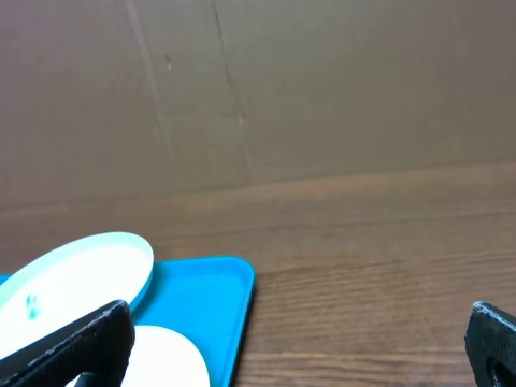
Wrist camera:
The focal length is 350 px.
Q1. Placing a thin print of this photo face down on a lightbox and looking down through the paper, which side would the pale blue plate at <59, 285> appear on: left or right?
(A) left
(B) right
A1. B

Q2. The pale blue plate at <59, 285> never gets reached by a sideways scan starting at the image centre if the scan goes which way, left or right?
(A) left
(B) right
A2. B

